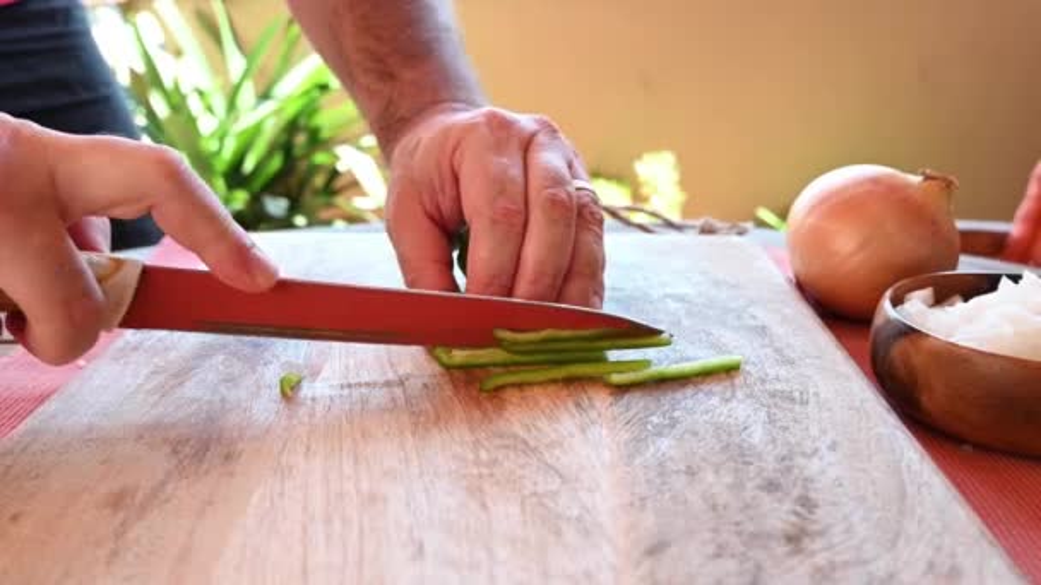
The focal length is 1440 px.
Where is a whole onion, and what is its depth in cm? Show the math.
Location: (870, 235)
Edges: (791, 267), (956, 189)
Span in the image = sqrt((956 - 791)^2 + (267 - 189)^2) = 183 px
True span ≈ 8.5 cm
Distance = focal length * true span / span in the image = 1440 * 8.5 / 183 = 66.9 cm
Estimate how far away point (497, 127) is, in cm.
62.5
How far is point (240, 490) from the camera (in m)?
0.500
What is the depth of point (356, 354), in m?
0.606
